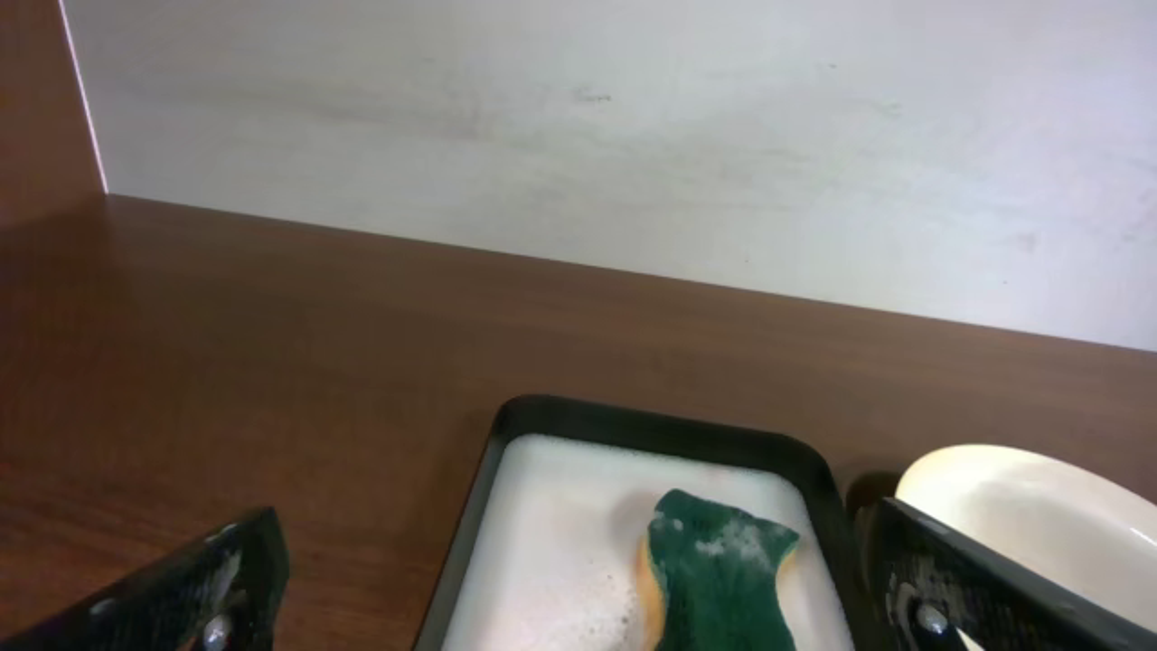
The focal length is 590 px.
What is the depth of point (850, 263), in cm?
56.6
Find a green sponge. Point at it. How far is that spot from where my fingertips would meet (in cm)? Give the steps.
Where the fingertips would meet: pixel (575, 534), depth ≈ 9.5 cm
Green sponge: pixel (713, 550), depth ≈ 26.5 cm
Forward = object depth − fingertip depth = 26.5 − 9.5 = 17.0 cm
Right of the fingertips ≈ 6.0 cm
Down from the fingertips ≈ 6.7 cm
Straight-line distance = √(forward² + right² + down²) = √(17.0² + 6.0² + 6.7²) = 19.2 cm
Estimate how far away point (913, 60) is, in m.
0.477
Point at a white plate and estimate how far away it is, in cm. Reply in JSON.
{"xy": [1031, 505], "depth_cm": 34.1}
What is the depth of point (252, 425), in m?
0.344
